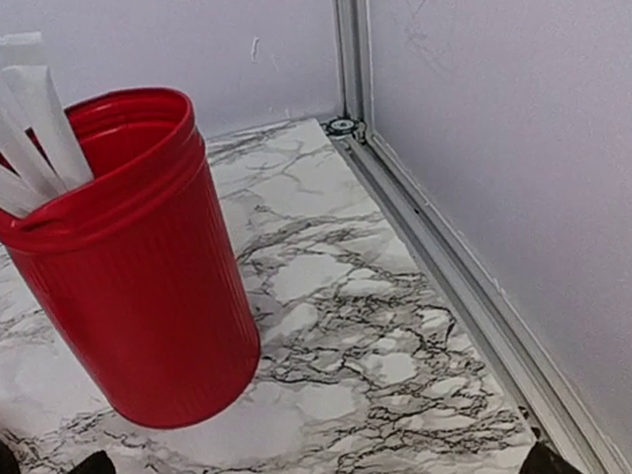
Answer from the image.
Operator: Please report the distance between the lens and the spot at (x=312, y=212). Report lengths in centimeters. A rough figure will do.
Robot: The depth is 38 centimeters.
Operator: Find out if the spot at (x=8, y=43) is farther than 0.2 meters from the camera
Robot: no
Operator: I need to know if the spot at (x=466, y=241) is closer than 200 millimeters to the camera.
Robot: no
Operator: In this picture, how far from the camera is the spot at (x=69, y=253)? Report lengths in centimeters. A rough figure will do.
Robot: It's roughly 15 centimeters from the lens.
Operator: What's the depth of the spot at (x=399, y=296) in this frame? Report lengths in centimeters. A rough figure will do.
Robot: Estimated at 30 centimeters.
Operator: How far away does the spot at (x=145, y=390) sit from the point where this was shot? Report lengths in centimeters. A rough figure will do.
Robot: Approximately 21 centimeters.
